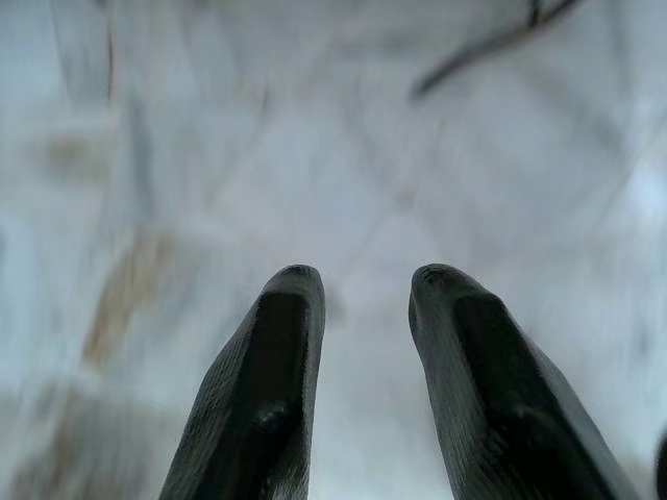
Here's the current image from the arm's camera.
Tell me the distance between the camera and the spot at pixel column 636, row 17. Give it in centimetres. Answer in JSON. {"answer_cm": 85.1}
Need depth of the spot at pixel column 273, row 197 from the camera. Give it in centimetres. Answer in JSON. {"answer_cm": 85.4}
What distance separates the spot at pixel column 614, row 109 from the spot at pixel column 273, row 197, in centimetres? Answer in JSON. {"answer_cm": 69.0}
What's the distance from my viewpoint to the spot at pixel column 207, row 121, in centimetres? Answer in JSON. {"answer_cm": 93.0}
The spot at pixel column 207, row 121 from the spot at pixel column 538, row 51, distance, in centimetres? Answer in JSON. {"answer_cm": 71.4}
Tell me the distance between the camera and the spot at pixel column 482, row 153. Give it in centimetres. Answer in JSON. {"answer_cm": 82.3}
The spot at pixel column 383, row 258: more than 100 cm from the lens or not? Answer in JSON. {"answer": false}
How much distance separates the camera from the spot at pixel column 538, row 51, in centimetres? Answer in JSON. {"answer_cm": 85.7}
